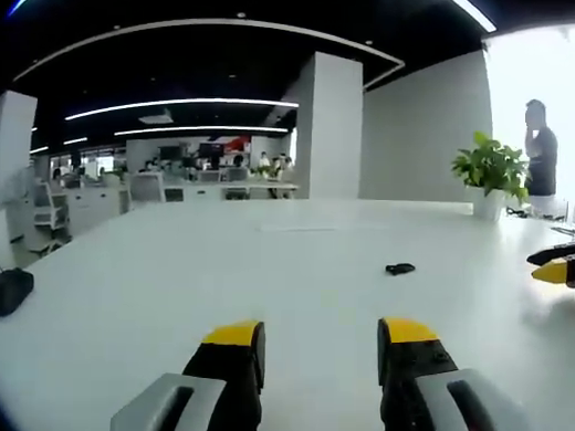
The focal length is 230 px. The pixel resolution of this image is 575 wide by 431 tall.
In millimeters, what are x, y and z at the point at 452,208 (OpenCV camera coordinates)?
(815, -35, 955)

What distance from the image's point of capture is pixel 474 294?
0.654ft

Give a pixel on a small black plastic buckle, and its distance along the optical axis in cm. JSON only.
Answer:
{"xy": [399, 269], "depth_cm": 28.4}

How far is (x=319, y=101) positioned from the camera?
2.537 metres

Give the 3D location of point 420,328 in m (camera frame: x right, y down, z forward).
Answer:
(0.057, 0.051, 0.083)

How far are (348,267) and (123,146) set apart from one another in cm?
611.6

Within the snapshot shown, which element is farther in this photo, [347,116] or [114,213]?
[347,116]

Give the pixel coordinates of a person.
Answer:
(541, 157)

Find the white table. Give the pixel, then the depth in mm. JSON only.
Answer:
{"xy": [281, 267], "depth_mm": 310}

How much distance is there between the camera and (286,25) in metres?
1.979

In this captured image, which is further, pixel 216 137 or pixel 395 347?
pixel 216 137

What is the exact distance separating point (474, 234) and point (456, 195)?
6.605 ft

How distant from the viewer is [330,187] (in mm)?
2802

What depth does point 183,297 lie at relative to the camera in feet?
0.720

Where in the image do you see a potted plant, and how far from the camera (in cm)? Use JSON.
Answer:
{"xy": [491, 174], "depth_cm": 62.8}

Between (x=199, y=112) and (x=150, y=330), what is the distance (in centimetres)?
538.0

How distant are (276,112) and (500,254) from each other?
17.207ft

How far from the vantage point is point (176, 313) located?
190 mm

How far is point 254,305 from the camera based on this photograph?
21.7 centimetres

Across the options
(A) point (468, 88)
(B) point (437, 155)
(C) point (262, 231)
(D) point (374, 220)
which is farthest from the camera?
(B) point (437, 155)

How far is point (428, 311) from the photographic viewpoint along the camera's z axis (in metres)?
0.188
